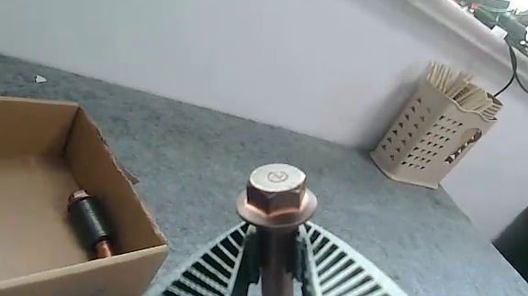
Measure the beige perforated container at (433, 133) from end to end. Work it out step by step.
Real size ≈ 15.6 cm
Edge pixels: (401, 180), (457, 104)
Size in pixels = √((457 − 401)² + (180 − 104)²) = 94 px
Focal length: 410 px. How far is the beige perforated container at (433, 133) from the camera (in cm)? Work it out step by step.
Depth = focal length × real size / size in pixels = 410 × 15.6 / 94 = 68.0 cm
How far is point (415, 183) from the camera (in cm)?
74.2
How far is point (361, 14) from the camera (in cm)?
55.3
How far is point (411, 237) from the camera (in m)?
0.565
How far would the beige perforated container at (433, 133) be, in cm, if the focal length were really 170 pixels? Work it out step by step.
Depth = focal length × real size / size in pixels = 170 × 15.6 / 94 = 28.2 cm
